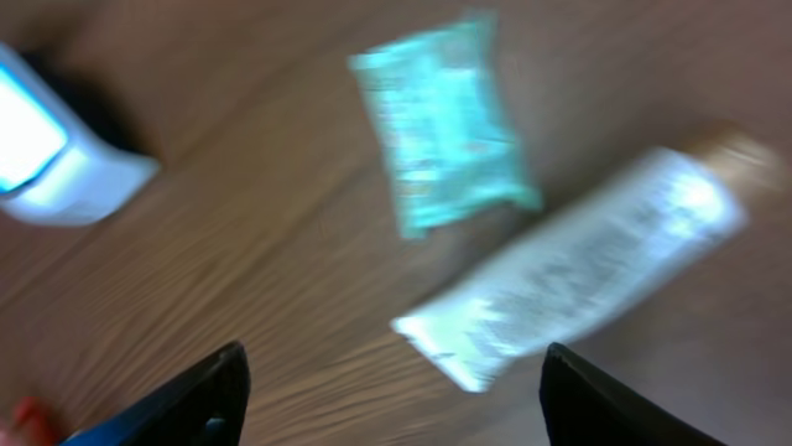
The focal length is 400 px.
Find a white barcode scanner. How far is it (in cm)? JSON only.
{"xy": [69, 179], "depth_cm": 31.1}
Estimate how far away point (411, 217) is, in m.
0.285
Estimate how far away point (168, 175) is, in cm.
34.7
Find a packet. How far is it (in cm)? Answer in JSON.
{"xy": [454, 165], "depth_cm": 27.2}
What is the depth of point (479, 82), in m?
0.262
